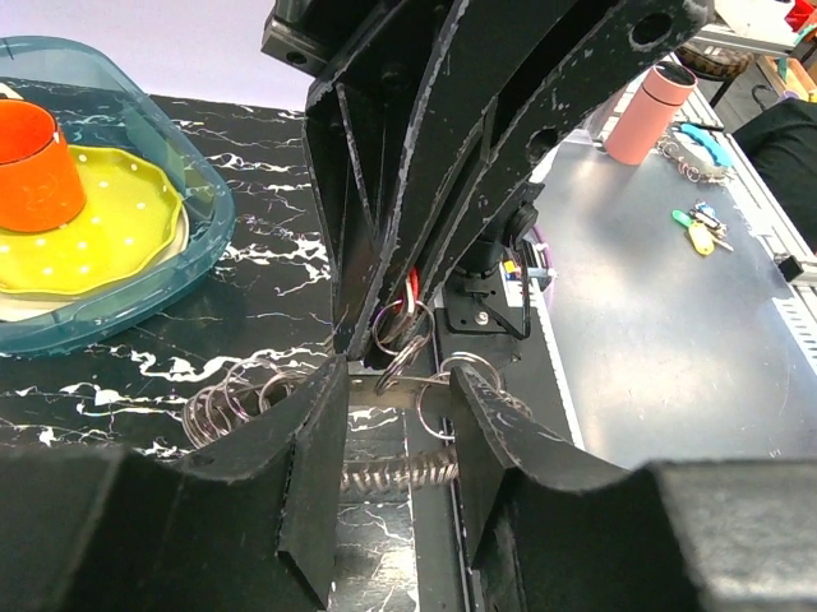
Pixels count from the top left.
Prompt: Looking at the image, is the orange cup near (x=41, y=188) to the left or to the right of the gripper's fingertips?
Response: Left

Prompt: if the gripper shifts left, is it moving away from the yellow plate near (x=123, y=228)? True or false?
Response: False

